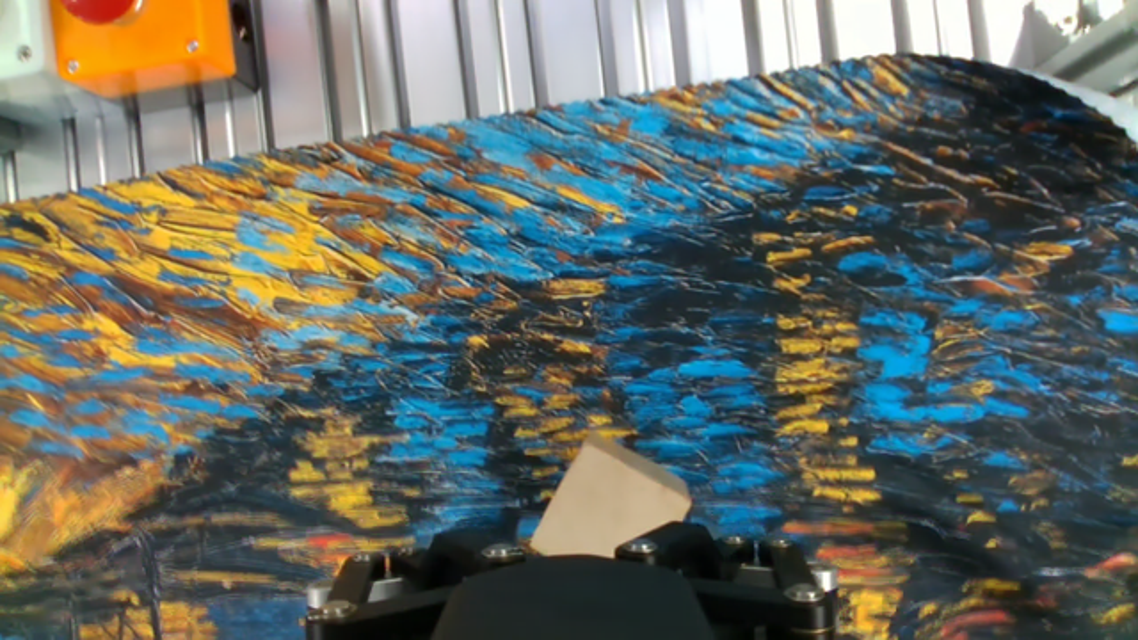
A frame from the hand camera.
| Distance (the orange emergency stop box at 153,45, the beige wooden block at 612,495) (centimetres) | 33 |
